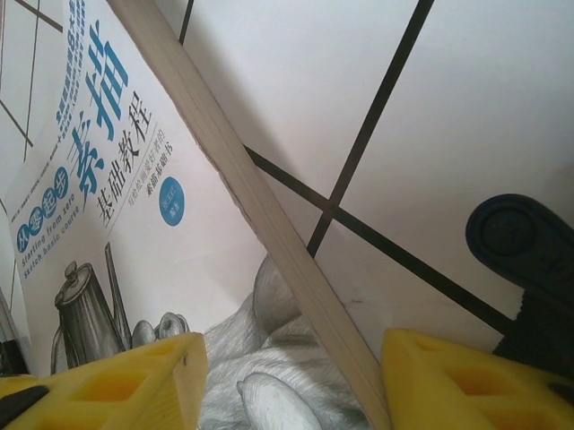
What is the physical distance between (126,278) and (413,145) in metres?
0.14

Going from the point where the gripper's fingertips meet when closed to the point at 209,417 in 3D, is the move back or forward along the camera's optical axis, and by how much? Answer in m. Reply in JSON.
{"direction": "forward", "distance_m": 0.030}

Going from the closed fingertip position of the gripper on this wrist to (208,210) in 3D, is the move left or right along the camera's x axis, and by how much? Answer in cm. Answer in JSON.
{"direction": "left", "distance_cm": 2.9}

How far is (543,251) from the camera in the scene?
6.8 centimetres

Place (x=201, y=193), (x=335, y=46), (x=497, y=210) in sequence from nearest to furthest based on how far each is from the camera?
(x=497, y=210)
(x=335, y=46)
(x=201, y=193)

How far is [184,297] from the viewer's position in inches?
5.18

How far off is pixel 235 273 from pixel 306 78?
0.211ft

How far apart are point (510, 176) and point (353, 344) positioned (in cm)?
5.6

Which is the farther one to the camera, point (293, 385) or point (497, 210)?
point (293, 385)

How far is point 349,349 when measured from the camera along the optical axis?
93mm

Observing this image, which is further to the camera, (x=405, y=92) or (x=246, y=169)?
(x=246, y=169)

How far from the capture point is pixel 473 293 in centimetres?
7.9

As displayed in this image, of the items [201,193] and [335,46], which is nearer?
[335,46]

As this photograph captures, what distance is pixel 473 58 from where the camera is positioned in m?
0.08

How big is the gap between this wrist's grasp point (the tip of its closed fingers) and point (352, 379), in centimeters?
1.6

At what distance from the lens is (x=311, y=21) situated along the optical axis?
10.4 cm

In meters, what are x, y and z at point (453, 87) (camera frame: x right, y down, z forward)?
(0.038, -0.030, 0.080)

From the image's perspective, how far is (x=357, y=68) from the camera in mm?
95

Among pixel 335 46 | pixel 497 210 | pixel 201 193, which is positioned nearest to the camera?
pixel 497 210

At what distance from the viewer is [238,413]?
0.366 feet

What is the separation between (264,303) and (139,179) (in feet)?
0.26

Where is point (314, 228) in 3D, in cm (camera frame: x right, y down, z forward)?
(0.8, 0.3, 10.8)

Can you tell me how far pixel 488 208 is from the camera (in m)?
0.08

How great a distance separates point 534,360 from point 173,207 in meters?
0.12

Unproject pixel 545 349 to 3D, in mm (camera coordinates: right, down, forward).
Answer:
(53, 27, 71)

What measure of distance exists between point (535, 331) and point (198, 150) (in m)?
0.11

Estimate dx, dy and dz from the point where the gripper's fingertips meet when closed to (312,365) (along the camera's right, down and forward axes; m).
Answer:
(0.005, 0.006, 0.004)
